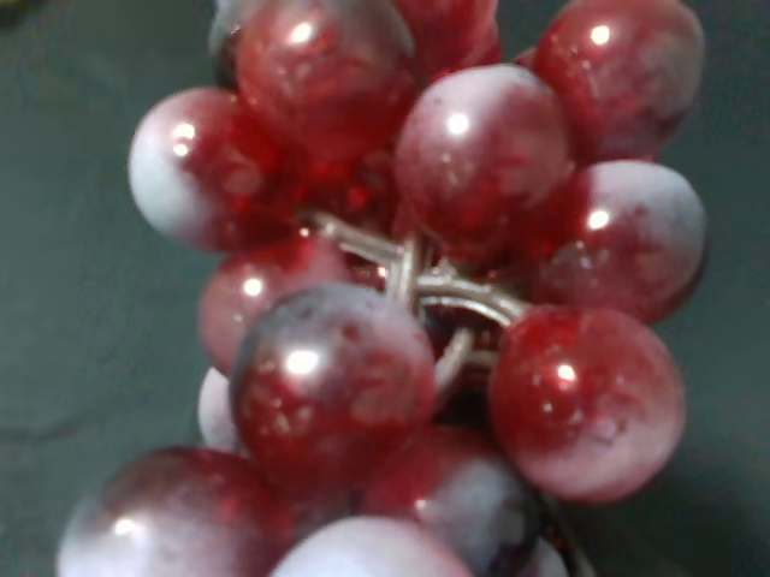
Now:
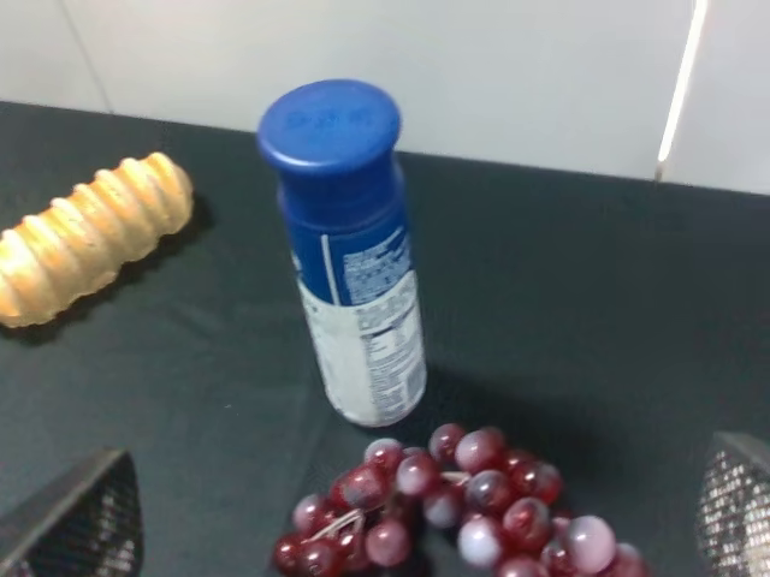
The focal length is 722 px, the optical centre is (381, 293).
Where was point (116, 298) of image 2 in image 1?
out of view
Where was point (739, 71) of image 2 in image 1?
out of view
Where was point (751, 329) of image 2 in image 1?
out of view
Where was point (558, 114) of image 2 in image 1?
out of view
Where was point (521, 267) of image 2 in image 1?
out of view
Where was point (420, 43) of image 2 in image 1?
out of view
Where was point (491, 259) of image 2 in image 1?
out of view
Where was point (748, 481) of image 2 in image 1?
out of view
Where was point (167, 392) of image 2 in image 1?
[67, 153]
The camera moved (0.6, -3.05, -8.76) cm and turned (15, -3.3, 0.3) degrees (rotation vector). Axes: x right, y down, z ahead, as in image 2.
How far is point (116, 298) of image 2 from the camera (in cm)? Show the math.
In image 1: out of view, so can't triangulate
Depth by eye ≈ 45.5 cm
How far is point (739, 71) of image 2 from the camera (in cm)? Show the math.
In image 1: out of view, so can't triangulate
Depth by eye ≈ 39.5 cm
